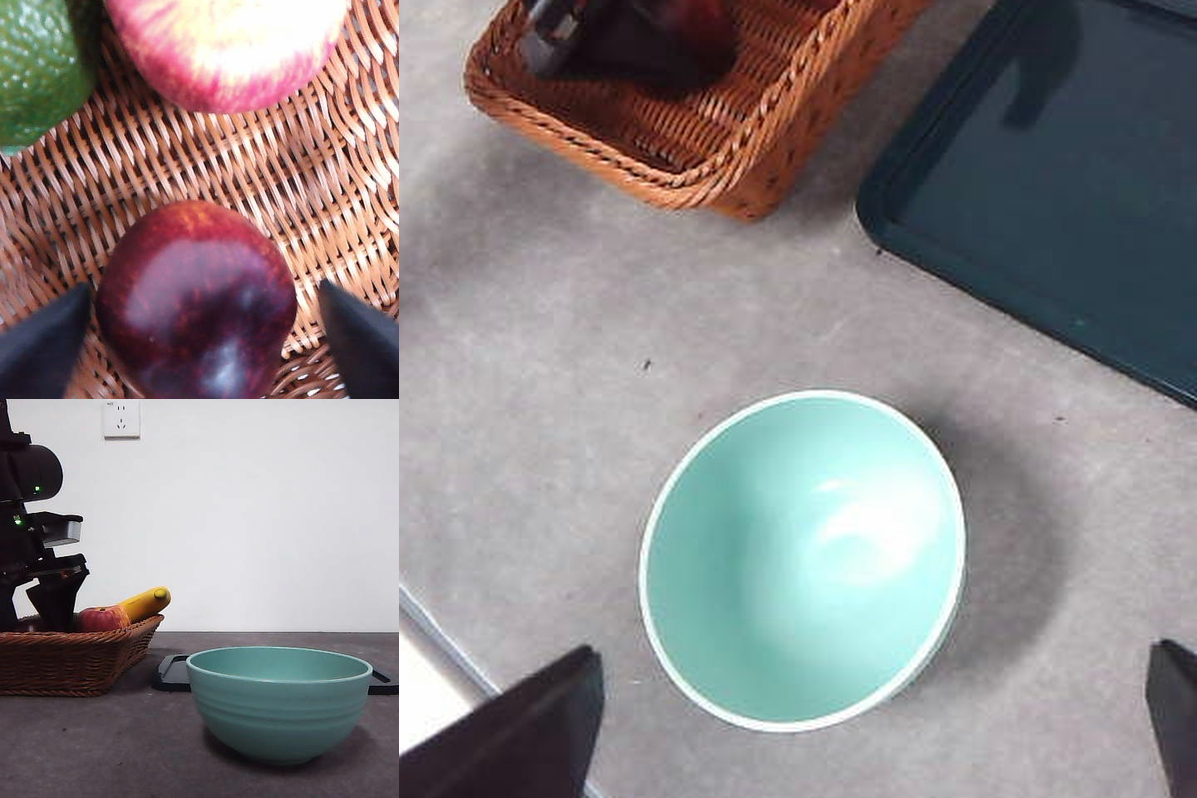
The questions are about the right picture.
Prompt: Estimate the distance between the fingertips and the pale turquoise ceramic bowl @ (x=802, y=557). [centimeters]
Response: 24.5

